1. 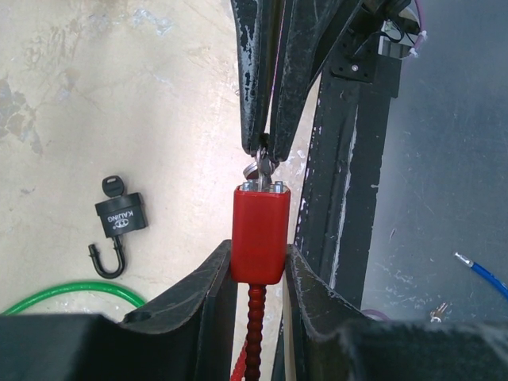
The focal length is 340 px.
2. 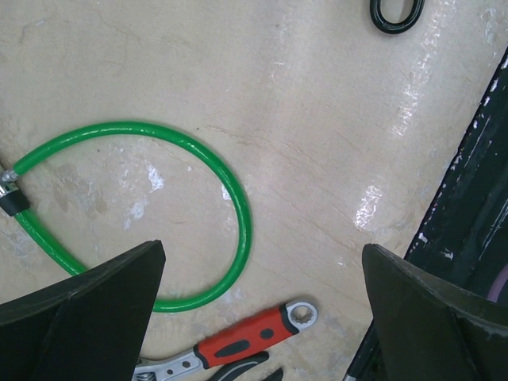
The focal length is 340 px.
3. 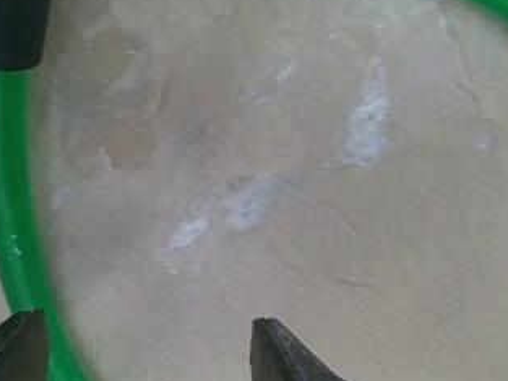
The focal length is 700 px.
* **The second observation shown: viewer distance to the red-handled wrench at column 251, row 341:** 0.34 m.
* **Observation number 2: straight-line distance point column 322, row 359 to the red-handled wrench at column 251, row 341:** 0.08 m.
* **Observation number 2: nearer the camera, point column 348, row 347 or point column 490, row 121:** Point column 490, row 121.
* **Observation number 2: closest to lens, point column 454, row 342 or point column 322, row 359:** Point column 454, row 342.
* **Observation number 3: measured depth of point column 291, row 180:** 0.19 m.
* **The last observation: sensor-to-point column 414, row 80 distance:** 0.19 m.
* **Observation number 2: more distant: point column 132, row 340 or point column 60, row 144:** Point column 60, row 144.
